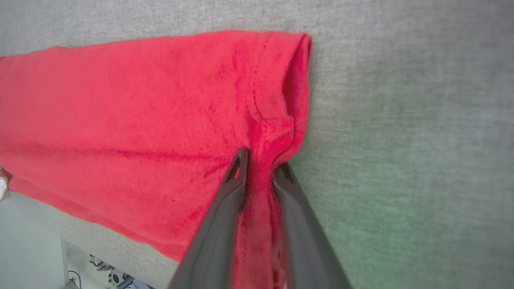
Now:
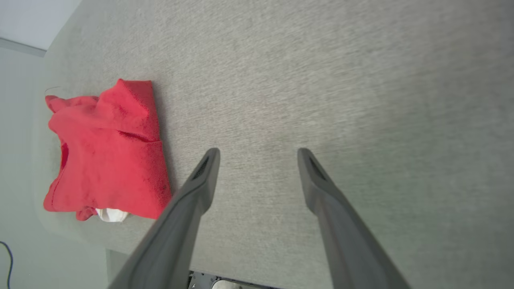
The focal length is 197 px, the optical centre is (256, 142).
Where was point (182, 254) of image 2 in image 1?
on the gripper
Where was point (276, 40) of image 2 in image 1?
[372, 50]
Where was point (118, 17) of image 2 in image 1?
out of view
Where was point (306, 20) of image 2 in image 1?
[442, 32]
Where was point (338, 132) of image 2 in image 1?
[430, 235]
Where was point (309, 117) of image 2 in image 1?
[390, 199]
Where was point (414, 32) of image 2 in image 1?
out of view
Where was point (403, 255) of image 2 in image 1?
out of view
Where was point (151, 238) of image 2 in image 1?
on the gripper
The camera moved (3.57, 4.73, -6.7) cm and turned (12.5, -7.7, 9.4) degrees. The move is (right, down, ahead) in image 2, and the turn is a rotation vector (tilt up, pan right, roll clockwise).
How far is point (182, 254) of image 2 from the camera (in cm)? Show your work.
In image 1: it moves with the camera, so can't triangulate
Depth by eye: about 6.3 cm
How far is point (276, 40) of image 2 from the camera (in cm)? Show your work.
In image 1: (372, 50)
Lens distortion: small
With the camera's turn undone = (372, 50) rotated by (-12.5, 7.7, -9.4) degrees = (385, 74)
Parallax in x = 385 - 276 = 109 px
Pixels from centre = 385 - 256 = 129 px
Depth = (focal length * move right - pixels from centre * move ahead) / parallax = (197 * 3.57 - 129 * (-6.7)) / 109 = (703.29 - (-864.3)) / 109 = 1567.59 / 109 = 14.4 cm
